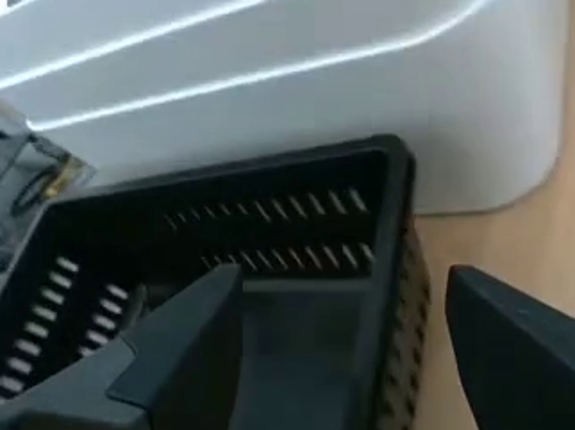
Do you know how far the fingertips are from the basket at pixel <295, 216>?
0.077 m
